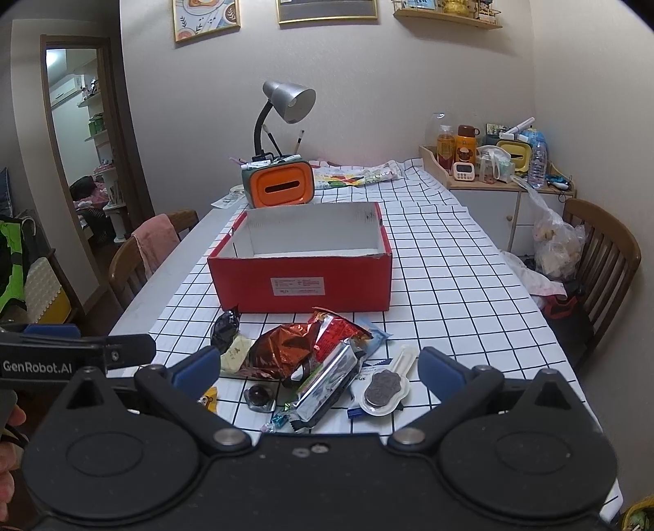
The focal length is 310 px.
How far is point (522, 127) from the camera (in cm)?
98.8
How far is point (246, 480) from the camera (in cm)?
4.4
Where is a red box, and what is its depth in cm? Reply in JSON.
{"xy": [296, 259], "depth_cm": 43.0}
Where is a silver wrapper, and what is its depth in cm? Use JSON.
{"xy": [337, 366], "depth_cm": 33.2}
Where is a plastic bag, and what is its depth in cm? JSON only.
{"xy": [559, 242], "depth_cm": 80.6}
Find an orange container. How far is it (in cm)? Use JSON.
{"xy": [276, 185], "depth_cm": 82.6}
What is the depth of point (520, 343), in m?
0.380
